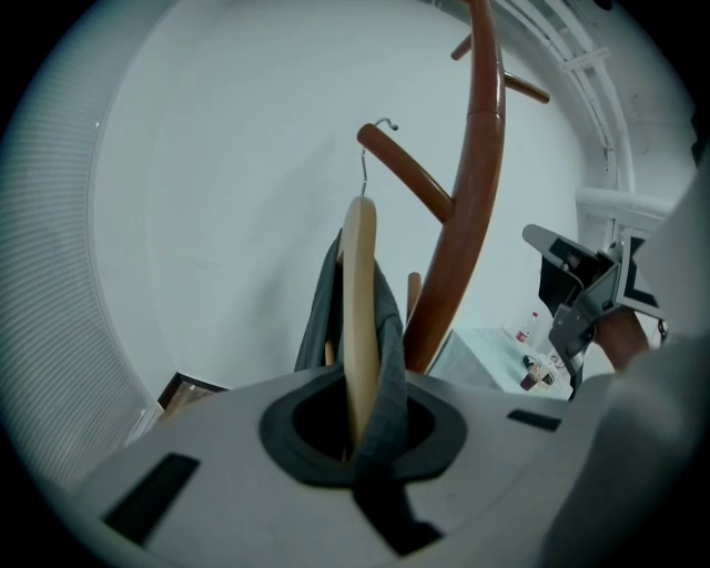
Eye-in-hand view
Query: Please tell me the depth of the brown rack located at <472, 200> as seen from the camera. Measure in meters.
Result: 0.09 meters
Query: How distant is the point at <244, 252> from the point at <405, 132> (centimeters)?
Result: 67 centimeters
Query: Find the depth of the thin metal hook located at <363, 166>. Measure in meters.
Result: 0.45 meters
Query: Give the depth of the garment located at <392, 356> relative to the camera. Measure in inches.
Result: 3 inches
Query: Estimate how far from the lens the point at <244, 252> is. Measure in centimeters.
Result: 49 centimeters
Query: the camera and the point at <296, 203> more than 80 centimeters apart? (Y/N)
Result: N
